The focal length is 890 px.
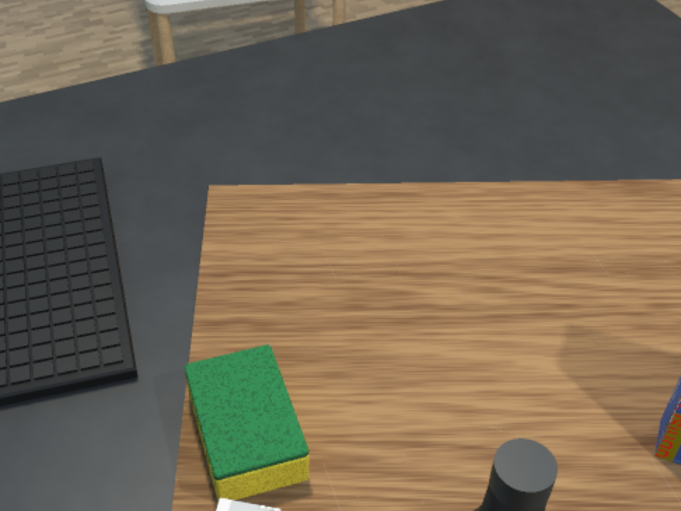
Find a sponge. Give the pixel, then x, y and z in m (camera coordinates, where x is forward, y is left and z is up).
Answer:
[247, 423], at (0.669, 0.070, -0.127)

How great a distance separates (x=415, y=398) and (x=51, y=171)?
1.497 feet

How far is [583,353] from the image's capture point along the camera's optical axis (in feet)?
2.542

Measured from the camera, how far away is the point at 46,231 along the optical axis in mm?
857

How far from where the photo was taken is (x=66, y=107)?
103.7cm

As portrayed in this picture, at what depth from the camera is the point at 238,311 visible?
80.5 cm

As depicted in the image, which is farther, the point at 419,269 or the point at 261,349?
the point at 419,269

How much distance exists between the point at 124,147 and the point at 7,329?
0.286 metres

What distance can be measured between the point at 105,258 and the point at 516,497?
0.522 m

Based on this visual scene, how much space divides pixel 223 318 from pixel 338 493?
205mm

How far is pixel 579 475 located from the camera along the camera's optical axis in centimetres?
68.7

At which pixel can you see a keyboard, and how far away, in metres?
[48,284], 0.809 metres

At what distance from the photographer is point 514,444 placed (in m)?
0.434

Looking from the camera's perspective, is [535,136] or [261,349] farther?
[535,136]

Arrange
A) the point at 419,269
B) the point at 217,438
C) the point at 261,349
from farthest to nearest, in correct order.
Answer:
the point at 419,269, the point at 261,349, the point at 217,438

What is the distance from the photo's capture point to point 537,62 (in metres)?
1.114

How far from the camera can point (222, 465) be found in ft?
2.106

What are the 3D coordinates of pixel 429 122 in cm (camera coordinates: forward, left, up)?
(102.1, -10.0, 15.0)

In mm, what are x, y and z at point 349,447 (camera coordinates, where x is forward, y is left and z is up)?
(701, -7, -151)
